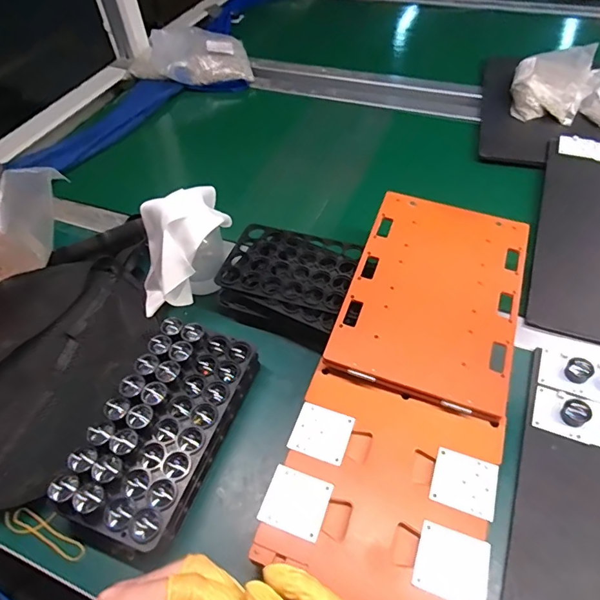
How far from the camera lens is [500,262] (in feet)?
1.519

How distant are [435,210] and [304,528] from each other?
1.170 ft

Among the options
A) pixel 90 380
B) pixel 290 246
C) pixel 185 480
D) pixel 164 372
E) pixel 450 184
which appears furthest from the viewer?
pixel 450 184

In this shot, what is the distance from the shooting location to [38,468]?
0.410m

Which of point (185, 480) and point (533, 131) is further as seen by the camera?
point (533, 131)

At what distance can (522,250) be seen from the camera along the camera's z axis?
469 mm

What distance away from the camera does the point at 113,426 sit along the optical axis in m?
0.383

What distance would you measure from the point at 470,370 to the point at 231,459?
0.758 ft

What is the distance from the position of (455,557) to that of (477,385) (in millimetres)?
136

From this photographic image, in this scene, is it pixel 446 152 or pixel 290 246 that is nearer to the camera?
pixel 290 246

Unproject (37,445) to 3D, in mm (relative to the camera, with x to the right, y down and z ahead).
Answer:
(-250, 138, 425)

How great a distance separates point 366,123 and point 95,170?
469 millimetres

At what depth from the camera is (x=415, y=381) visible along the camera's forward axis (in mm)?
396

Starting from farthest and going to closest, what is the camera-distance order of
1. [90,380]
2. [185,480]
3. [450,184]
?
[450,184], [90,380], [185,480]

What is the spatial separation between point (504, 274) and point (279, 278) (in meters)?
0.231

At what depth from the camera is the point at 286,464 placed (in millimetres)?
370

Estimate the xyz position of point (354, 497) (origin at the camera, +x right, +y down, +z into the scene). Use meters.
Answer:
(0.043, 0.155, 0.351)

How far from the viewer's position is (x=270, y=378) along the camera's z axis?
46.6 cm

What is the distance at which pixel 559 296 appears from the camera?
0.510 meters

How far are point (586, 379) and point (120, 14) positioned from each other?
1.043 metres

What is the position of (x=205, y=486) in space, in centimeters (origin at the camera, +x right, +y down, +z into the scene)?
(-8.4, 16.6, 39.6)

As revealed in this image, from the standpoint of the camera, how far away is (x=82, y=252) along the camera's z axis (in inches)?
21.15

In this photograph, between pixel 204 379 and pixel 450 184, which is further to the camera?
pixel 450 184
